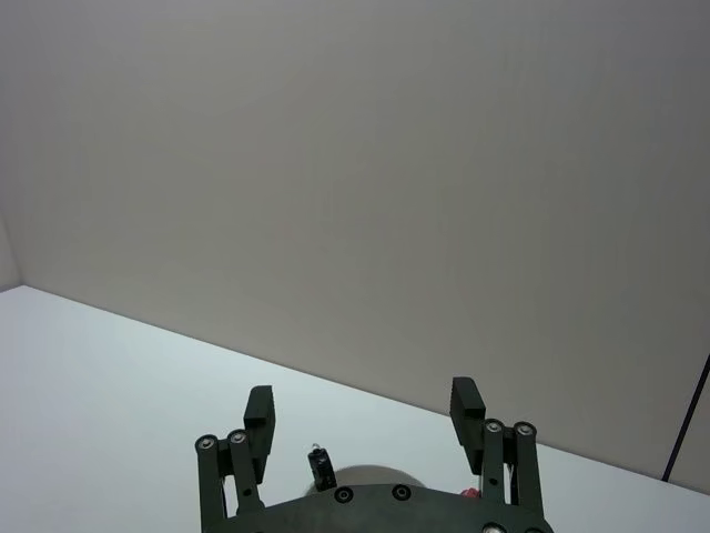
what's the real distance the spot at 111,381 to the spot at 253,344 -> About 0.172 m
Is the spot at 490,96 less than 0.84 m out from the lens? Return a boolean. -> True
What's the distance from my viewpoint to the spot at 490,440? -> About 0.140 m
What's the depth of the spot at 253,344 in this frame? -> About 0.576 m
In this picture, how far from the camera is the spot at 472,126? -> About 0.371 m
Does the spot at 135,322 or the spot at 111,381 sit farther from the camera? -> The spot at 135,322
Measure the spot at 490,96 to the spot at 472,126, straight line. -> About 0.027 m
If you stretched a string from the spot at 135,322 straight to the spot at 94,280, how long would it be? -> About 0.101 m
